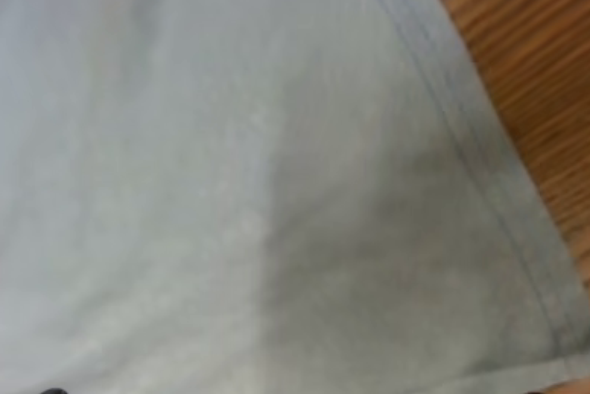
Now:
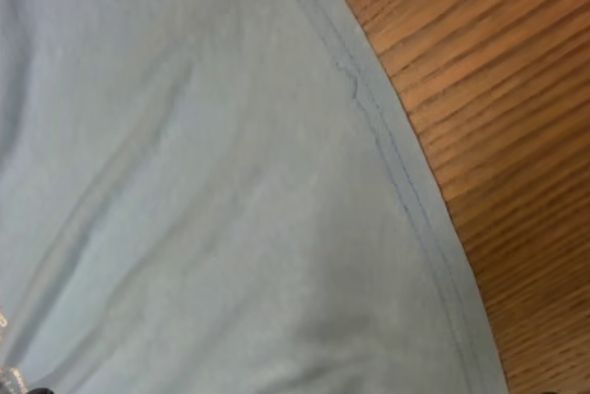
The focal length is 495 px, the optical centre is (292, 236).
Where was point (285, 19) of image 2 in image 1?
out of view
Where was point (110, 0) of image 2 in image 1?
out of view
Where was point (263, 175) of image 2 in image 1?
[161, 1]
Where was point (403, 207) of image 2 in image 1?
[339, 29]
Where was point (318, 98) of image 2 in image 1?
out of view
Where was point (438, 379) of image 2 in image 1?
[390, 240]
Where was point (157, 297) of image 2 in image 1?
[56, 173]
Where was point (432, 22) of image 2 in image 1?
out of view
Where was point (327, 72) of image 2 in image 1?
out of view
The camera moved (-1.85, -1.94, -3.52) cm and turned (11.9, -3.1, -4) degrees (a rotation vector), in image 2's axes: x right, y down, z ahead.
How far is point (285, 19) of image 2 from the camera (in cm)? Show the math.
In image 1: out of view, so can't triangulate
Estimated depth ≈ 20.8 cm
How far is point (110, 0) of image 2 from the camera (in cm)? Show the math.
In image 1: out of view, so can't triangulate
Estimated depth ≈ 22.7 cm
